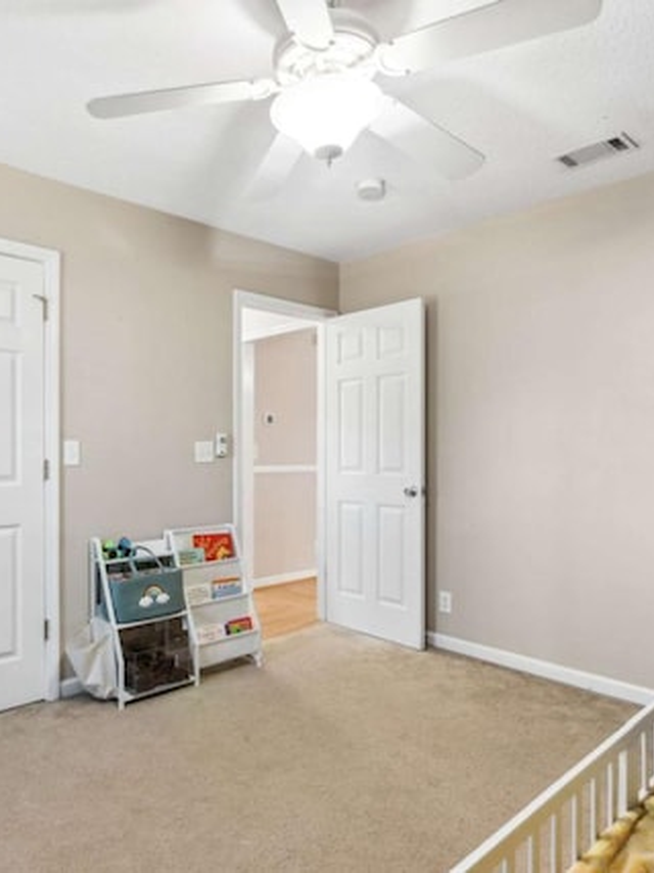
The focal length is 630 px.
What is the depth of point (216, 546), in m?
3.440
